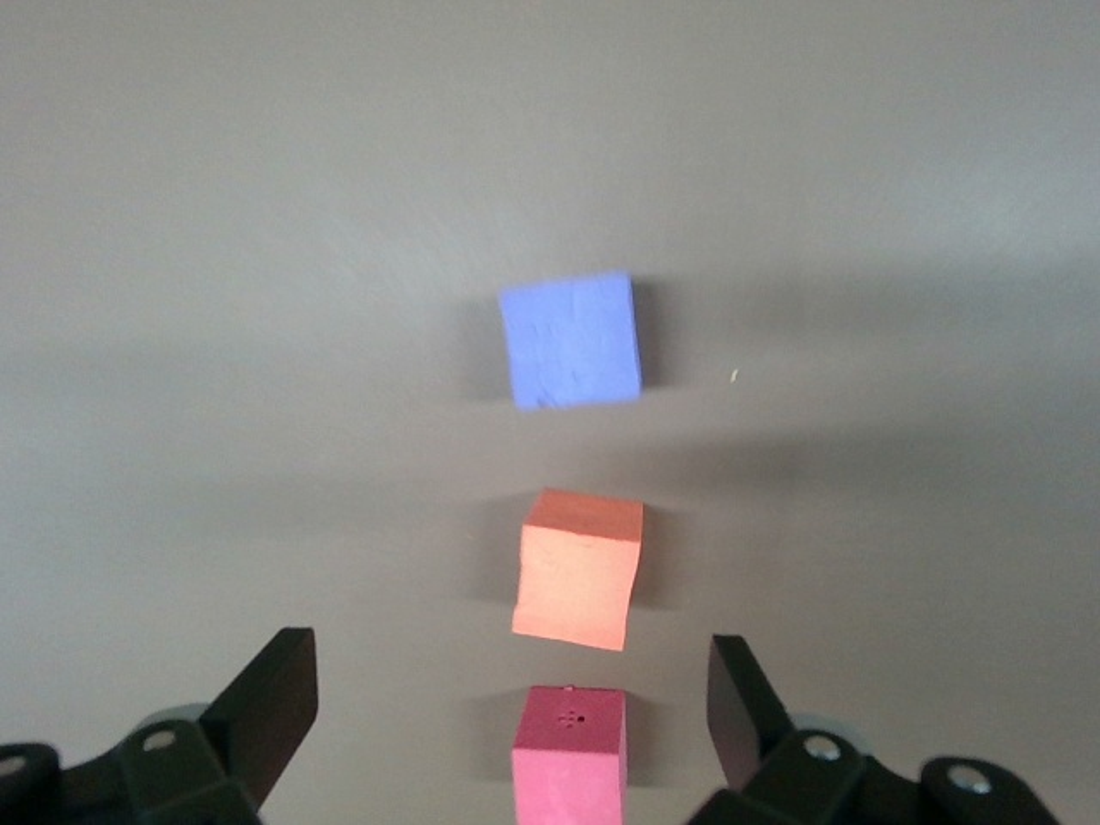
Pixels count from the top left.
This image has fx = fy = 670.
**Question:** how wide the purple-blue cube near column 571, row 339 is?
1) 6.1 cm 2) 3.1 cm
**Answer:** 1

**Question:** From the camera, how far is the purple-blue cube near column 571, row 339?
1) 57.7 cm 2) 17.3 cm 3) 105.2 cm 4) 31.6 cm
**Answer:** 4

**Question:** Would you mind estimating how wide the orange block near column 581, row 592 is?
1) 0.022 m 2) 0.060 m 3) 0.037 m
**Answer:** 2

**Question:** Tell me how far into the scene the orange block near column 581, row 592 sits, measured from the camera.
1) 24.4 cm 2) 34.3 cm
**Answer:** 2

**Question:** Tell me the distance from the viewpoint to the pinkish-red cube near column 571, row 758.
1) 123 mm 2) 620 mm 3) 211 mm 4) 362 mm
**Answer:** 4

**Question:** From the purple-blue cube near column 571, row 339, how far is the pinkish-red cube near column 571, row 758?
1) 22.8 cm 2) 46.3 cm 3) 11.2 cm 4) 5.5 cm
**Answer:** 1

